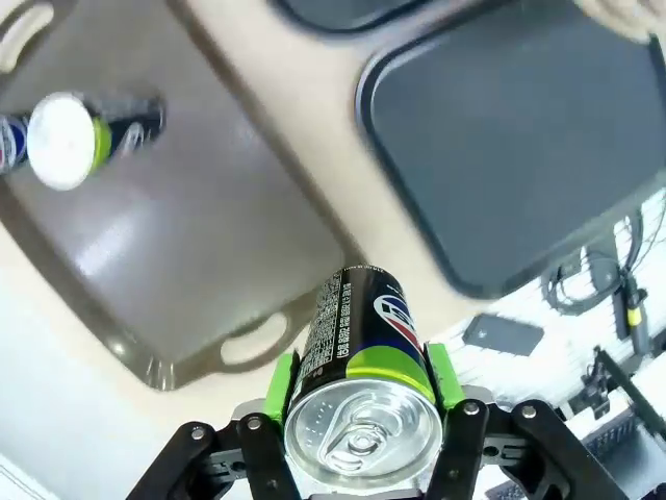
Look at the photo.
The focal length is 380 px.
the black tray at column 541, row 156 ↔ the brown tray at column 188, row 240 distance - 0.334m.
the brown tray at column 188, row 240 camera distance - 0.324m.
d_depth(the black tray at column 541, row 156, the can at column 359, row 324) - 0.175m.
